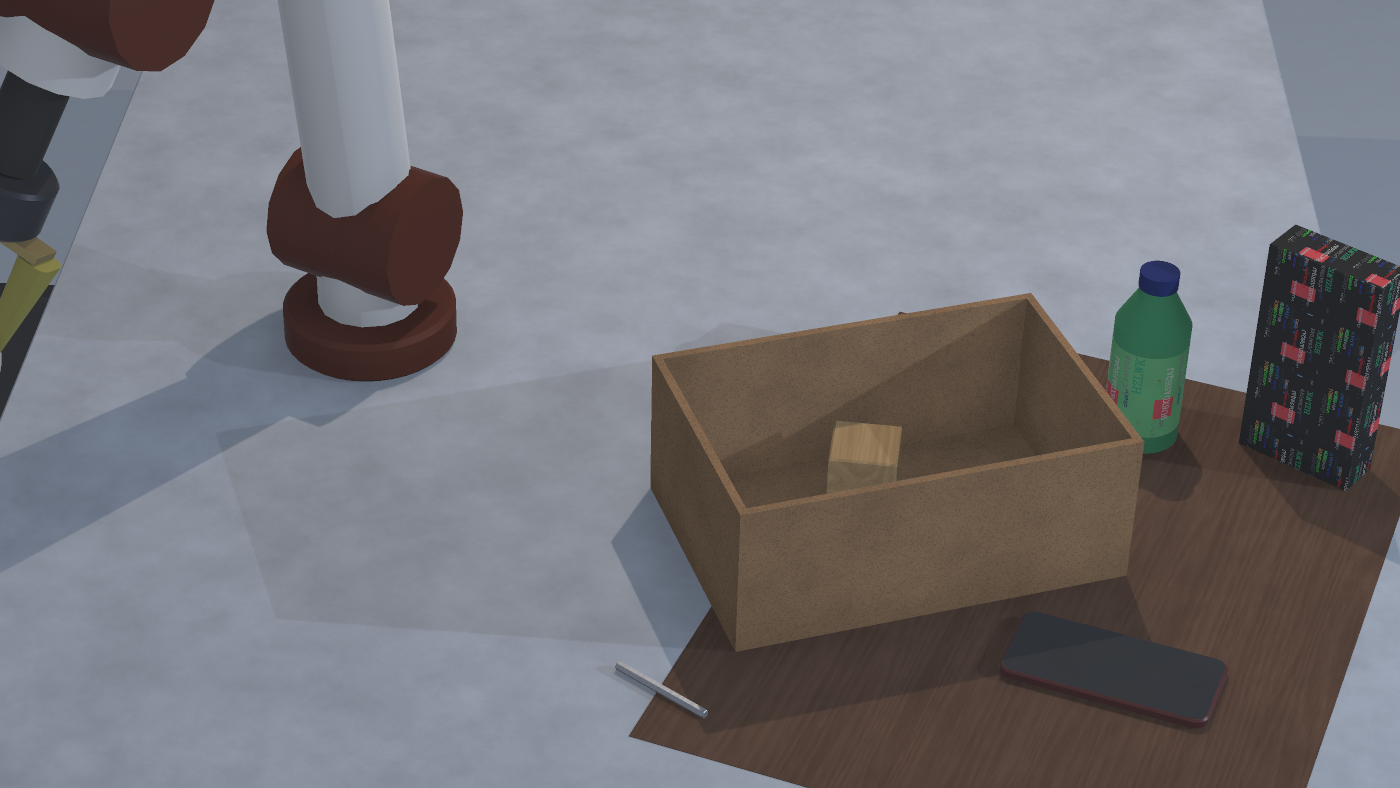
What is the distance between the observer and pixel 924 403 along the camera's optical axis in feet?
7.355

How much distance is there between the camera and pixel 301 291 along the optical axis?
92.84 inches

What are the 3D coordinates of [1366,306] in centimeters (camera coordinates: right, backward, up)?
(48.4, -213.7, 6.4)

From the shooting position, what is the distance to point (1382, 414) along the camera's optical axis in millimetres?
3926

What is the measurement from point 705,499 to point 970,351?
27.9 centimetres

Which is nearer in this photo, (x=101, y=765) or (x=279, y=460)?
(x=101, y=765)

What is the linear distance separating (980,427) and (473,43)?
75.5cm

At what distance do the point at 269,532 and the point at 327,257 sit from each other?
0.240 m

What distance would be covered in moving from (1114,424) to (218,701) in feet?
2.158

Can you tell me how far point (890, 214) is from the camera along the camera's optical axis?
100.07 inches

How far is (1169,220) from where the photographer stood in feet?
8.345

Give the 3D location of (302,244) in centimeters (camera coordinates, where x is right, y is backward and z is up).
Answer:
(-30.8, -228.1, 11.6)

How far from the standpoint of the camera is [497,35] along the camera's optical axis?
2.793 m

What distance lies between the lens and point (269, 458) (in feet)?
7.321

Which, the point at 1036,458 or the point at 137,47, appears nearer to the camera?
the point at 137,47

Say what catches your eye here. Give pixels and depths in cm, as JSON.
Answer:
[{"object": "block", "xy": [863, 455], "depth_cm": 215.9}]

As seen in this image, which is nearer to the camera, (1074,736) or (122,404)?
(1074,736)

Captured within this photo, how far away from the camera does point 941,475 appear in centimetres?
202.9
